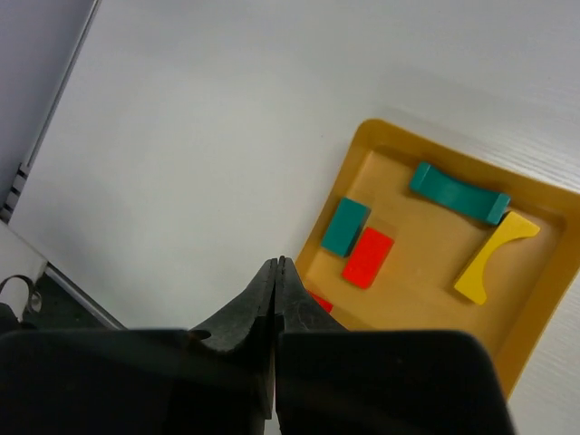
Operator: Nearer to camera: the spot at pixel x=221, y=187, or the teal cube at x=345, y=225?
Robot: Pretty sure it's the teal cube at x=345, y=225.
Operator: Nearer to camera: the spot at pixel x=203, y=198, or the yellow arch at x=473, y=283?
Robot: Pretty sure it's the yellow arch at x=473, y=283.
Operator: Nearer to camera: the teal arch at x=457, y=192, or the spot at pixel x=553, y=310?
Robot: Pretty sure it's the spot at pixel x=553, y=310.
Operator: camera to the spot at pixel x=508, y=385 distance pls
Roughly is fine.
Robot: Somewhere near 27 centimeters.
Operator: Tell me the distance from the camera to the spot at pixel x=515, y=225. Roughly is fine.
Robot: The spot at pixel x=515, y=225 sits about 28 centimeters away.
